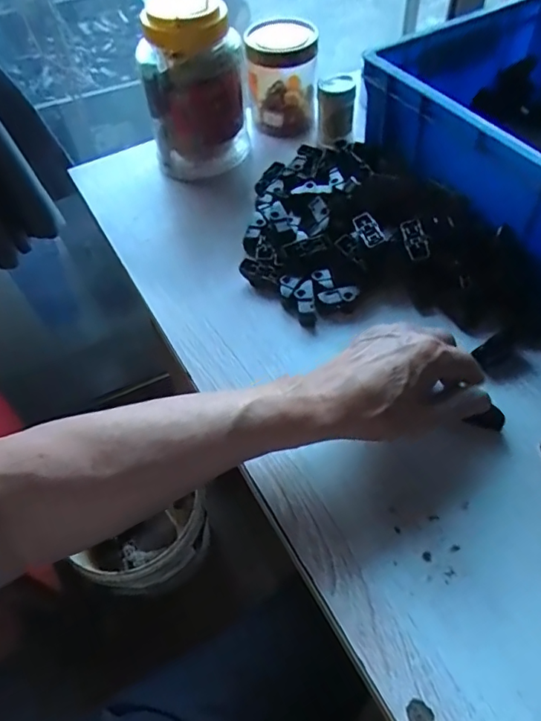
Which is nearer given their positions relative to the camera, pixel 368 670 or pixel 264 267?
pixel 368 670

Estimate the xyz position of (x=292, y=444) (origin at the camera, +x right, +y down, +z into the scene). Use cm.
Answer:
(1.5, 5.7, 34.8)

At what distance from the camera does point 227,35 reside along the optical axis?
52.2 centimetres

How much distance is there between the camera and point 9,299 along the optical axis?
1.229 meters

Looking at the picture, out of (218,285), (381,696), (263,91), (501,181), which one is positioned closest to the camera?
(381,696)

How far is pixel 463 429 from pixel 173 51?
45.7 cm

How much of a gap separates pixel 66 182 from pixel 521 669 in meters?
0.723

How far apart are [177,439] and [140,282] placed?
0.242m

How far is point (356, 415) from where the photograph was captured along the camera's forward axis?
0.342 meters

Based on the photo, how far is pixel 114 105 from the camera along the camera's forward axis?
3.592ft

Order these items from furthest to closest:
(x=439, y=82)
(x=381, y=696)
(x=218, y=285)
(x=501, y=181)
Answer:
(x=439, y=82)
(x=218, y=285)
(x=501, y=181)
(x=381, y=696)

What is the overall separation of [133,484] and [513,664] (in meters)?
0.259

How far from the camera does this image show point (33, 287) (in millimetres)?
1200

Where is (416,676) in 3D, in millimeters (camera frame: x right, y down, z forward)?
(89, 193, 313)

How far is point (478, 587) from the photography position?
1.116 feet

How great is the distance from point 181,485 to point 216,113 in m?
0.419

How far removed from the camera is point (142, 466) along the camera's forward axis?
322 mm

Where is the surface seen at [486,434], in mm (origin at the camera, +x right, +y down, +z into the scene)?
(168, 58, 400)

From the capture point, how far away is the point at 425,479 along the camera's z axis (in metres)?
0.383

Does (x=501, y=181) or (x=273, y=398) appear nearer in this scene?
(x=273, y=398)

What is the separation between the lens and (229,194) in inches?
23.44

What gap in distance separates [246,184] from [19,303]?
0.867 meters

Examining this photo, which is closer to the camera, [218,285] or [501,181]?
[501,181]
